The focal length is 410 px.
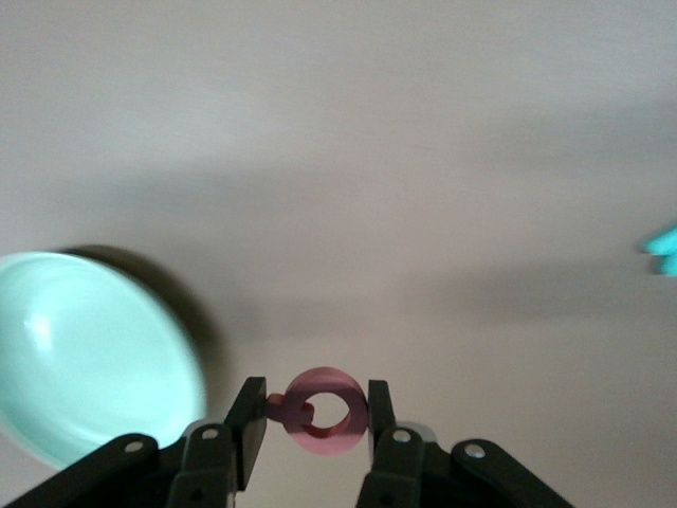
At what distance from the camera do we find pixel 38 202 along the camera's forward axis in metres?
0.299

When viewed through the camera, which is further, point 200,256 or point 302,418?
point 200,256

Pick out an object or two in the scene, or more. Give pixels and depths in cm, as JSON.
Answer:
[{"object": "small pink-red letter", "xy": [323, 412], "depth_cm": 31.1}]

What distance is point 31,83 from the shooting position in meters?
0.272

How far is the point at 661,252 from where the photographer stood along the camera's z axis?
23.3 cm

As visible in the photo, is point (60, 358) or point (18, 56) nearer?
point (18, 56)

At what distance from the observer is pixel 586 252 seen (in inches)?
9.67

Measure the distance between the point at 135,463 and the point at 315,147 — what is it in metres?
0.197

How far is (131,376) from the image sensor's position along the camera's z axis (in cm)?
32.6

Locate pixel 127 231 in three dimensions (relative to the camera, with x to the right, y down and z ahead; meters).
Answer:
(-0.154, -0.020, 0.293)

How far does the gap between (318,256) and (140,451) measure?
18.0cm

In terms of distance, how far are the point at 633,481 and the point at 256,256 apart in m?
0.306

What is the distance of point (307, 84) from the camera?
243 millimetres

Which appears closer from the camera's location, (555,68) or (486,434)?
(555,68)

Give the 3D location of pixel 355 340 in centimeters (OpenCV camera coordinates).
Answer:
(1.0, 5.7, 28.8)

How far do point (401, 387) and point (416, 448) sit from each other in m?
0.187

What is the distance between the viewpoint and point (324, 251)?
273 millimetres

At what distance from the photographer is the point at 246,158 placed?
0.263 meters
